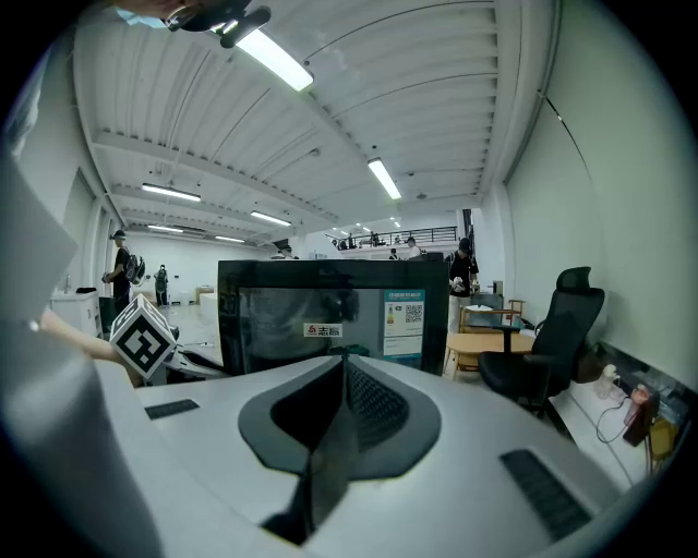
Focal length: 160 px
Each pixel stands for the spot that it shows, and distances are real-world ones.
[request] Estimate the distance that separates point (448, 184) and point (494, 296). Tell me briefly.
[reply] Roughly 2.23 metres.
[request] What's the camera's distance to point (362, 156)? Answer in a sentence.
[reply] Point (362, 156) sits about 2.09 metres away.
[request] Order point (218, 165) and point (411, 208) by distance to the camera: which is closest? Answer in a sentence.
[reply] The nearer one is point (218, 165).
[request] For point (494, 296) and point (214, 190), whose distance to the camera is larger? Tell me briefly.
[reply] Looks like point (214, 190).
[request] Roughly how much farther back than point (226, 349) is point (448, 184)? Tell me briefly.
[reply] About 2.45 metres further away.
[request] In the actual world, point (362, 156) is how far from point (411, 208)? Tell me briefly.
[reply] Estimated: 1.96 metres.
